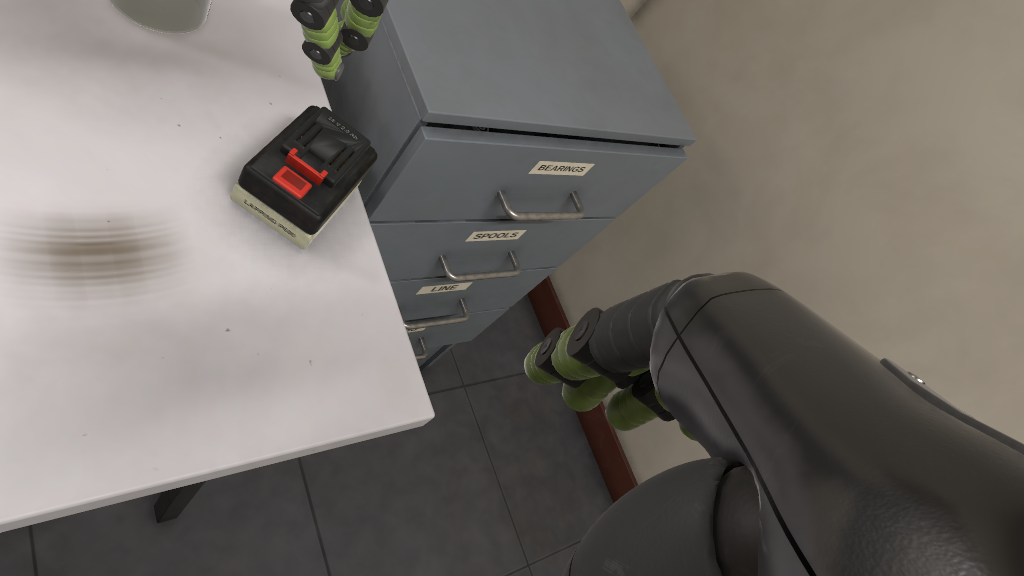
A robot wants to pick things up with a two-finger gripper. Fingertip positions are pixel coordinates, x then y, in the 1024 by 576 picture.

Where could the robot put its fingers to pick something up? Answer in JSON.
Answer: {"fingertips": [[262, 139], [354, 206]]}

